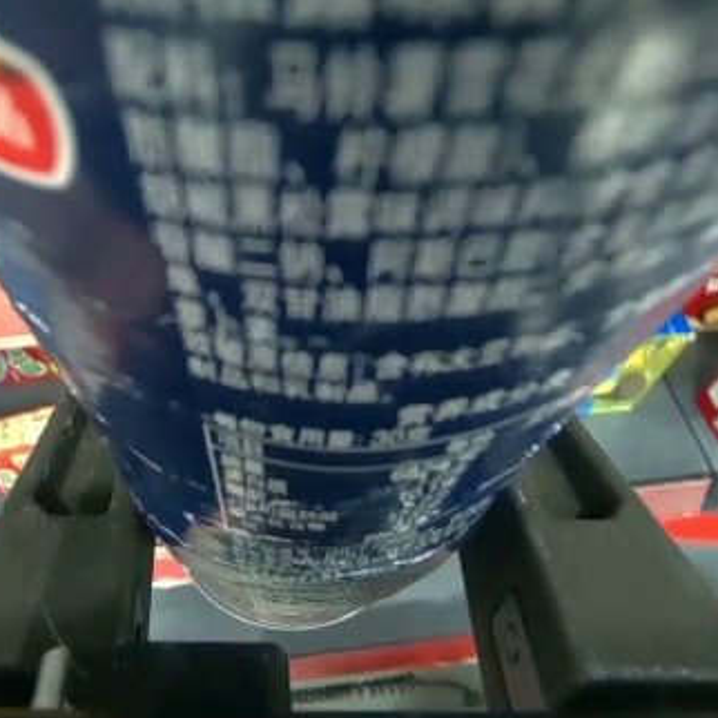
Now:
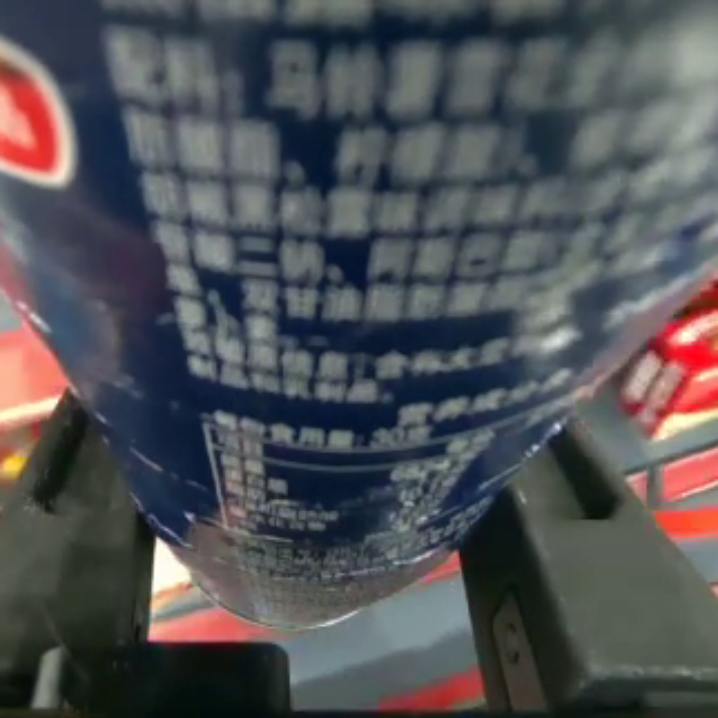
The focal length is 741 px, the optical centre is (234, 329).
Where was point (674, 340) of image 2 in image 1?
out of view
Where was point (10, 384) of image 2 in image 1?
hidden
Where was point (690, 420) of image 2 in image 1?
out of view
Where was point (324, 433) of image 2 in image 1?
on the gripper
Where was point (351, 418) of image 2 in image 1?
on the gripper
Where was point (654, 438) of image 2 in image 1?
out of view
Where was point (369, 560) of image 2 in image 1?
on the gripper
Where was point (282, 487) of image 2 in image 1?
on the gripper
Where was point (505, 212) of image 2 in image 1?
on the gripper
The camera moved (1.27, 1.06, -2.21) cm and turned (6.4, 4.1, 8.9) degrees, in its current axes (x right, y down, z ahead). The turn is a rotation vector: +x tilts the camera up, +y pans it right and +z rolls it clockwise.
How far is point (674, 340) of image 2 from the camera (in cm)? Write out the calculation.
In image 1: out of view, so can't triangulate
Depth by eye ~ 64.6 cm
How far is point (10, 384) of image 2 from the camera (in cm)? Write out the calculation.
In image 1: hidden, so can't triangulate
Depth by eye ~ 32.6 cm
